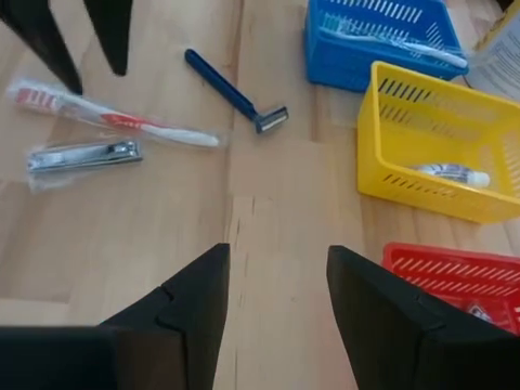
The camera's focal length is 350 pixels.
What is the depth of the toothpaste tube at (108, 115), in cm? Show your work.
Actual size ≈ 17.2 cm
Endpoints: (9, 88), (219, 146)
Size in pixels = √((219 − 9)² + (146 − 88)²) = 218 px
Depth = focal length × actual size / size in pixels = 350 × 17.2 / 218 = 27.6 cm
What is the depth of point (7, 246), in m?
0.221
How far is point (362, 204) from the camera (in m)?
0.296
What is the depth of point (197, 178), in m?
0.274
